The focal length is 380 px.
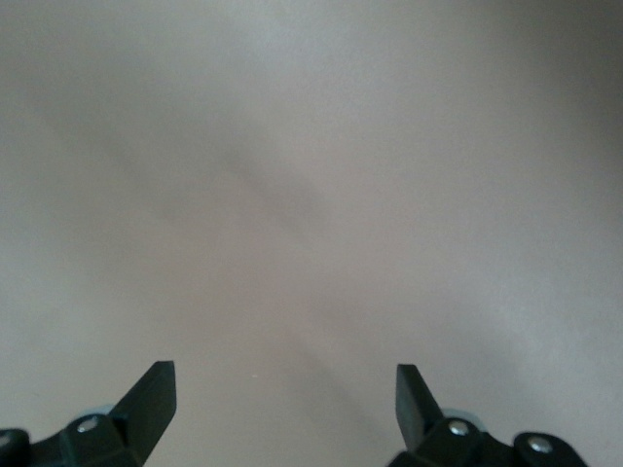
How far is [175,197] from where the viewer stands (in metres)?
0.319

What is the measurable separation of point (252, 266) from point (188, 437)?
18.1 centimetres

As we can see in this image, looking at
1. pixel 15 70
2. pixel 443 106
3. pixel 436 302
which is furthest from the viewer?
pixel 15 70

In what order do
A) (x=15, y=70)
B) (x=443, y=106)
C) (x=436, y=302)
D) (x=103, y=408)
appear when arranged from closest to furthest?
(x=443, y=106), (x=436, y=302), (x=15, y=70), (x=103, y=408)

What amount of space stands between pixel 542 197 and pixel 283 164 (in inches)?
7.81

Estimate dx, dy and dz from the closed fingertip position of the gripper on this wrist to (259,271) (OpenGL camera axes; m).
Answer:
(-0.035, 0.029, -0.155)

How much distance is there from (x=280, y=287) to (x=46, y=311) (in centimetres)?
23.1

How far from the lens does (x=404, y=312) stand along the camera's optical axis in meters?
0.306

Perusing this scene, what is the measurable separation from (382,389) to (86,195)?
1.012ft

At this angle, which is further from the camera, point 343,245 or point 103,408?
point 103,408

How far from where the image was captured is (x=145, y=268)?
333 millimetres

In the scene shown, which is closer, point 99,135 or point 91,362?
point 99,135

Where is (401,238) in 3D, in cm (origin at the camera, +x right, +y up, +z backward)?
(6.9, -0.3, -29.8)

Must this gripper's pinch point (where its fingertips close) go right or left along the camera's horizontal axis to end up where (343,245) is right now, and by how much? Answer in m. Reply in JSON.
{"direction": "right", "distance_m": 0.034}

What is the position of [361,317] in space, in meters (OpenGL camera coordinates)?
(0.039, -0.068, -0.312)

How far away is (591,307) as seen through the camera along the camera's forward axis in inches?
11.24

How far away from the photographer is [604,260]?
27.9 cm

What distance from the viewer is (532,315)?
0.292 m

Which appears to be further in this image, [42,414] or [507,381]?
[42,414]

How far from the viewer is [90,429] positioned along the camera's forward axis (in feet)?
0.338

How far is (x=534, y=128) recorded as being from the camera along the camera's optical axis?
27.3 cm

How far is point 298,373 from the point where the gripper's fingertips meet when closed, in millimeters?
174

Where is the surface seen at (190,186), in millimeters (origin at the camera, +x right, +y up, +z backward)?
(-104, 41, -315)

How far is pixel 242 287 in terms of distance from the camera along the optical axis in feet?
1.059

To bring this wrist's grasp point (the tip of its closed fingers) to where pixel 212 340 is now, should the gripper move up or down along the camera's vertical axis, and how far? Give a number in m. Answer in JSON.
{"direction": "down", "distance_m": 0.034}

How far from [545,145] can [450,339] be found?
16.4 centimetres

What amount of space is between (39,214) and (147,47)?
0.180 metres
